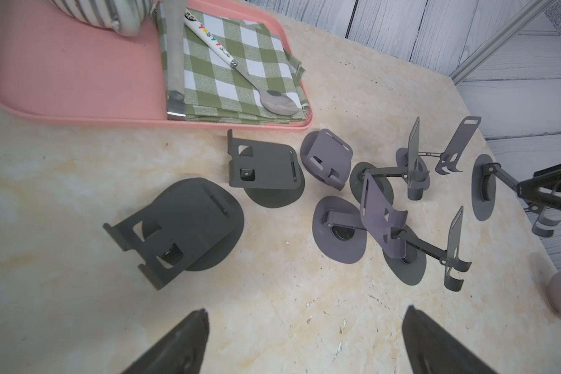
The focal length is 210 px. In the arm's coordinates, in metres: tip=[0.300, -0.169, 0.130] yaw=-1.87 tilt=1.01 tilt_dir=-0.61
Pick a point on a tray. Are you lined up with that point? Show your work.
Tray: at (74, 74)
Going straight down, the gripper lands at: (244, 314)
Offset right in the picture ≈ -0.182 m
Offset up in the picture ≈ 0.191 m
Picture right, in the arm's axes = (cos(yaw), sin(yaw)) = (cos(-1.87), sin(-1.87)) = (-0.295, -0.956)
Picture up, in the arm's axes = (-sin(yaw), cos(yaw)) = (0.956, -0.295)
Move = offset right × picture right + offset up × picture up = -0.182 × (-0.295, -0.956) + 0.191 × (0.956, -0.295) = (0.236, 0.118) m
Goal = tip + move = (0.300, -0.169) + (0.236, 0.118) = (0.536, -0.051) m
Distance to move = √(0.236² + 0.118²) = 0.264 m
Lined up (within 0.02 m)? 0.264 ≥ 0.02, so no
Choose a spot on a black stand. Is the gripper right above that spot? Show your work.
Black stand: at (265, 170)
Going straight down, the gripper lands at: (244, 314)
Offset right in the picture ≈ 0.004 m
Offset up in the picture ≈ 0.132 m
Picture right, in the arm's axes = (cos(yaw), sin(yaw)) = (cos(-1.87), sin(-1.87)) = (-0.295, -0.956)
Picture up, in the arm's axes = (-sin(yaw), cos(yaw)) = (0.956, -0.295)
Move = offset right × picture right + offset up × picture up = 0.004 × (-0.295, -0.956) + 0.132 × (0.956, -0.295) = (0.125, -0.043) m
Goal = tip + move = (0.300, -0.169) + (0.125, -0.043) = (0.425, -0.212) m
Distance to move = √(0.125² + (-0.043)²) = 0.132 m
Lined up (within 0.02 m)? 0.132 ≥ 0.02, so no
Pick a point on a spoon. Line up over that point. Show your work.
Spoon: at (275, 102)
Going straight down, the gripper lands at: (244, 314)
Offset right in the picture ≈ 0.009 m
Offset up in the picture ≈ 0.234 m
Picture right, in the arm's axes = (cos(yaw), sin(yaw)) = (cos(-1.87), sin(-1.87)) = (-0.295, -0.956)
Picture up, in the arm's axes = (-sin(yaw), cos(yaw)) = (0.956, -0.295)
Move = offset right × picture right + offset up × picture up = 0.009 × (-0.295, -0.956) + 0.234 × (0.956, -0.295) = (0.221, -0.078) m
Goal = tip + move = (0.300, -0.169) + (0.221, -0.078) = (0.521, -0.247) m
Distance to move = √(0.221² + (-0.078)²) = 0.234 m
Lined up before the move (within 0.02 m)? 0.234 ≥ 0.02, so no
